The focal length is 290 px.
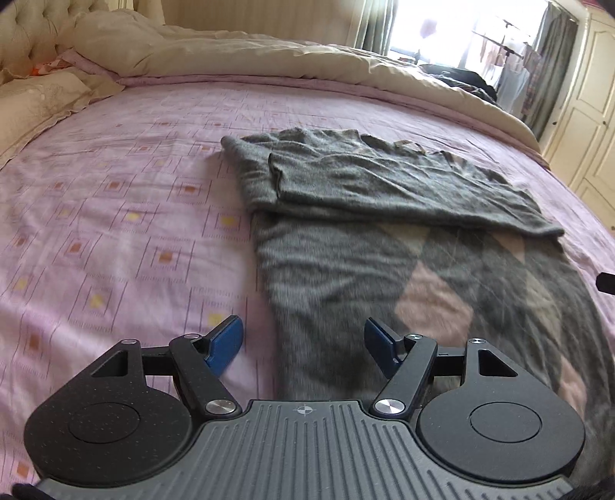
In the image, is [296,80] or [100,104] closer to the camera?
[100,104]

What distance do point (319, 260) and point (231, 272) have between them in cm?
5.9

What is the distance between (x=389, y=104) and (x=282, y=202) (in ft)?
2.075

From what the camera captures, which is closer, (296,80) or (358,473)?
(358,473)

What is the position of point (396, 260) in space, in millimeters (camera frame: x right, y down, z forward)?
(70, 2, 208)

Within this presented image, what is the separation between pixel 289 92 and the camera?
1.878ft

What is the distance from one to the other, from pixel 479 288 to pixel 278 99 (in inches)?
19.81

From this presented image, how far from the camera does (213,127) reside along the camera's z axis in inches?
13.73

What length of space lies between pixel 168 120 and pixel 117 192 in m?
0.198

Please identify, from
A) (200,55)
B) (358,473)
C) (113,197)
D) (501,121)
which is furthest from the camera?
(501,121)

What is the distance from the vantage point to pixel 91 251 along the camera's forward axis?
0.556 ft

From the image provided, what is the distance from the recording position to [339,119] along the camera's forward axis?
451mm

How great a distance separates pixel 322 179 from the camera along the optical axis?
25.6 centimetres

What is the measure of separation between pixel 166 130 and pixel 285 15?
204.5 centimetres

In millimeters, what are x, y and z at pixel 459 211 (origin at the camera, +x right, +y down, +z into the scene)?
(155, -45, 254)

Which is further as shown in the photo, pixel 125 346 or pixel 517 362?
pixel 517 362

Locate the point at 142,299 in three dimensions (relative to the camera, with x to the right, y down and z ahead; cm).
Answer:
(-9.9, 2.6, 15.4)

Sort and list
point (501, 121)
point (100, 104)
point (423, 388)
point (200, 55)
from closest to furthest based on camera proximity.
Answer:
1. point (423, 388)
2. point (100, 104)
3. point (200, 55)
4. point (501, 121)

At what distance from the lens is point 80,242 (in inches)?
6.83

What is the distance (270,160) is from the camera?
25.6 cm

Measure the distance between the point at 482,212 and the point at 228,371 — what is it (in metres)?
0.297

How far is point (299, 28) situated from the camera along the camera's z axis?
1628 millimetres

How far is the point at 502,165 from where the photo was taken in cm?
48.9
